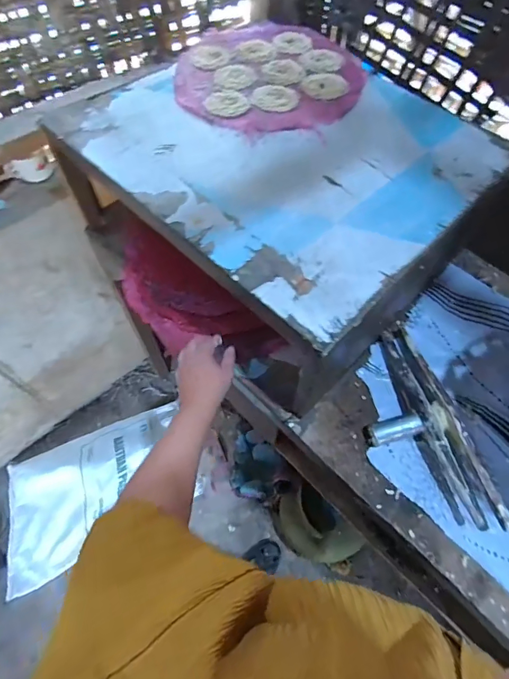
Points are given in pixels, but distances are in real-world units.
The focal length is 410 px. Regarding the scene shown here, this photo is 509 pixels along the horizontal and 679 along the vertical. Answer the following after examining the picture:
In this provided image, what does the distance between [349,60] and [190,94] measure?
307mm

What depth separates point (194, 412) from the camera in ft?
1.634

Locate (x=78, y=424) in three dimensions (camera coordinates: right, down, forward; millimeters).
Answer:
(-589, 282, 1441)

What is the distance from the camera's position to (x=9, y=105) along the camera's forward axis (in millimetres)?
823

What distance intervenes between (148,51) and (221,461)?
3.776 feet

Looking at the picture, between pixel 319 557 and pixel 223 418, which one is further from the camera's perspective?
pixel 223 418

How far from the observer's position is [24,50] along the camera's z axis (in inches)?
30.76

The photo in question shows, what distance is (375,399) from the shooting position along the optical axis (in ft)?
2.227

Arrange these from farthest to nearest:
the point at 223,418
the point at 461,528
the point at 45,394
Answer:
the point at 223,418
the point at 45,394
the point at 461,528

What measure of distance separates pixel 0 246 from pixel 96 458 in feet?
2.469

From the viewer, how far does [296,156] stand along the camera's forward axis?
2.034ft

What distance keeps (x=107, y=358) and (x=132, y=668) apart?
121.7 cm

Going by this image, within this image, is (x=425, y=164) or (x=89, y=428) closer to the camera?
(x=425, y=164)

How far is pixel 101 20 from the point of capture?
818mm

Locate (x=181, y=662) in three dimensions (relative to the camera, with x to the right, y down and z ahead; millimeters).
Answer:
(-30, 136, 186)

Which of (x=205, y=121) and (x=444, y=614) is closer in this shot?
(x=205, y=121)

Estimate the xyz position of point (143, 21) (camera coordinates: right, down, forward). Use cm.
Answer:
(-23.9, -69.0, 86.2)

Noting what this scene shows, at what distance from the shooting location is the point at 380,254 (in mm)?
527

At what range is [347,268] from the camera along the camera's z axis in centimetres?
51.4

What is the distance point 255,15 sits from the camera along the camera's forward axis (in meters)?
0.961

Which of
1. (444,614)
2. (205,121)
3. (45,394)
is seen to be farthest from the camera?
(45,394)

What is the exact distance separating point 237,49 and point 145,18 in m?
0.255

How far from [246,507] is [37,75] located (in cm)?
121.6
